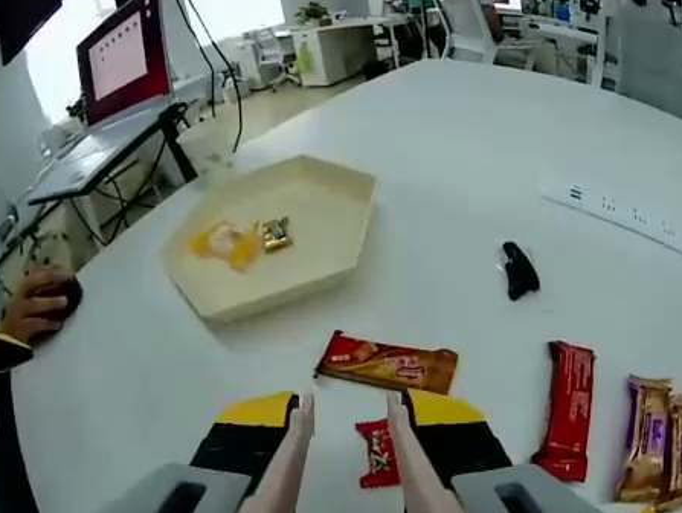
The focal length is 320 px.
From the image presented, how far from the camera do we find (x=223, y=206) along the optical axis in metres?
0.351

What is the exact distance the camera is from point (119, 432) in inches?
7.12

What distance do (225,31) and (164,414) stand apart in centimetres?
513.4

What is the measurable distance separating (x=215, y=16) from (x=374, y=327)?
512.5 cm

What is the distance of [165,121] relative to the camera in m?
0.452

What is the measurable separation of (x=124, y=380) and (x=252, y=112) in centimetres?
365.9

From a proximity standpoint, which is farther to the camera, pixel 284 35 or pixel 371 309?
pixel 284 35

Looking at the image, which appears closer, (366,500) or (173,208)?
(366,500)

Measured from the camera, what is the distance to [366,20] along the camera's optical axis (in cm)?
300.0

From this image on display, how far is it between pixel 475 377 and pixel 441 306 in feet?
0.200

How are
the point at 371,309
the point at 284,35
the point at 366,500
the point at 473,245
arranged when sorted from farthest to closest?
1. the point at 284,35
2. the point at 473,245
3. the point at 371,309
4. the point at 366,500

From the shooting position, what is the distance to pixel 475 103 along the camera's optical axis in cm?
49.6

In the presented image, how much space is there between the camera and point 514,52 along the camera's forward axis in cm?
136.8

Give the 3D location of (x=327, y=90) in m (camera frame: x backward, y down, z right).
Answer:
(-3.391, -1.917, -0.171)

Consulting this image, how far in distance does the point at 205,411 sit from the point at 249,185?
9.95 inches

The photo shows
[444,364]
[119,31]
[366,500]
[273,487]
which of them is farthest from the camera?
[119,31]

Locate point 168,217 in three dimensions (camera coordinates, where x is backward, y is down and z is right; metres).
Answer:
(-0.392, -0.051, -0.235)

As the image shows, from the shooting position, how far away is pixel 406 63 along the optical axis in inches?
140.18

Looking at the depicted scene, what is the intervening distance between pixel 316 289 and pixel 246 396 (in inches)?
3.64

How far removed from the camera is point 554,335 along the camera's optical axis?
7.24 inches

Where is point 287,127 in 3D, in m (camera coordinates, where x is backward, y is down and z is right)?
(-0.540, -0.230, -0.097)

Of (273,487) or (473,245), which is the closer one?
(273,487)

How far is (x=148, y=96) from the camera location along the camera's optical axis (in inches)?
18.48
